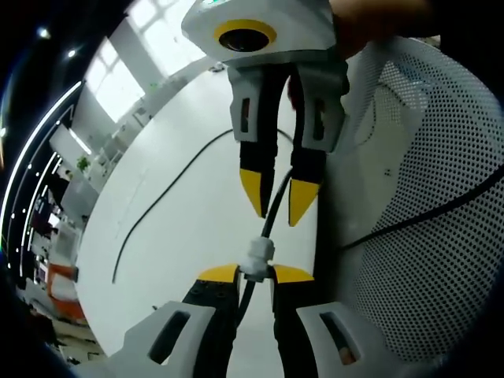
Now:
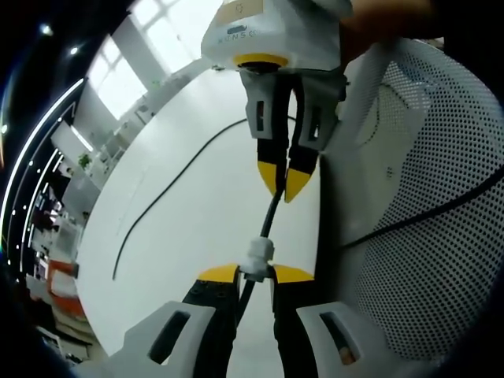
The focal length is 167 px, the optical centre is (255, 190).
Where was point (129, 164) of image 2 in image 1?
[127, 167]
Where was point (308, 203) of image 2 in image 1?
hidden
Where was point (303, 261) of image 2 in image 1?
[302, 262]
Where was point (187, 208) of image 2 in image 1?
[186, 210]
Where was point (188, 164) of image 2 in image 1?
[186, 166]
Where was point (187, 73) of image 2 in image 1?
[184, 75]
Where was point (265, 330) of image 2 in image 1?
[265, 329]
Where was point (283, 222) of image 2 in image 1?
[282, 224]
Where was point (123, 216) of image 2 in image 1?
[122, 220]
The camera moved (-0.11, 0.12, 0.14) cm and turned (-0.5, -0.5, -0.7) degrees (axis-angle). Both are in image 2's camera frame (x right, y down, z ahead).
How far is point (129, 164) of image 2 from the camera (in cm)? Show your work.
In image 1: (127, 167)
Lens distortion: too large to triangulate
Depth by eye ≈ 67.2 cm
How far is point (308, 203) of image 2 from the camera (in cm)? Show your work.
In image 1: hidden, so can't triangulate
Depth by eye ≈ 24.7 cm
